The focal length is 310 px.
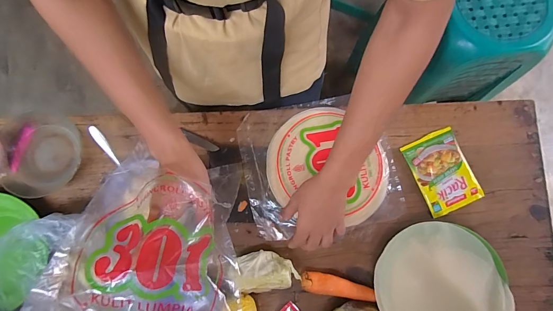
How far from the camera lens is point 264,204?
0.575 metres

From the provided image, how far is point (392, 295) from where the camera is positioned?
0.536 m

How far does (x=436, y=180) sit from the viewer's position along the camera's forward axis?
1.941ft

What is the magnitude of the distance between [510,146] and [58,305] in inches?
30.57

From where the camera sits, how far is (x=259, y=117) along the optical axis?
0.613 metres

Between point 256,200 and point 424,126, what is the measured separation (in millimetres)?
361

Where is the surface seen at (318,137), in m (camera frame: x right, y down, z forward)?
(0.080, -0.034, 0.597)

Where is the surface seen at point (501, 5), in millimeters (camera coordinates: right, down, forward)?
(520, -348, 716)

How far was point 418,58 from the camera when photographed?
344 millimetres

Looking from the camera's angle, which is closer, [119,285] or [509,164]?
[119,285]

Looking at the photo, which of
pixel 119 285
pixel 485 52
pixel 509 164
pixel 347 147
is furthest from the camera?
pixel 485 52

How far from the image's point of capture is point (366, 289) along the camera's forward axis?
0.543 metres

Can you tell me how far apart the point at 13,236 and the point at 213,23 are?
0.516m

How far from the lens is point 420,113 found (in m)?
0.611

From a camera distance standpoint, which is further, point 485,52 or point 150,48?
point 485,52

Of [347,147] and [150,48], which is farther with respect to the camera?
[150,48]

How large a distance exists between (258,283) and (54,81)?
169.0cm

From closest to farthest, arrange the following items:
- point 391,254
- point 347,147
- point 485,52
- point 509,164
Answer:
point 347,147
point 391,254
point 509,164
point 485,52

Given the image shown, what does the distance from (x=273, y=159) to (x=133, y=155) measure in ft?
0.806

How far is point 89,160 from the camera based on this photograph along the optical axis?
0.618 metres

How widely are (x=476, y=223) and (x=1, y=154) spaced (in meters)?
0.918

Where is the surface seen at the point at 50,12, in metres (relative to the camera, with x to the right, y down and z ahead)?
(-0.250, -0.158, 0.343)

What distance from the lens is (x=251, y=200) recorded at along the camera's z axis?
58.0cm
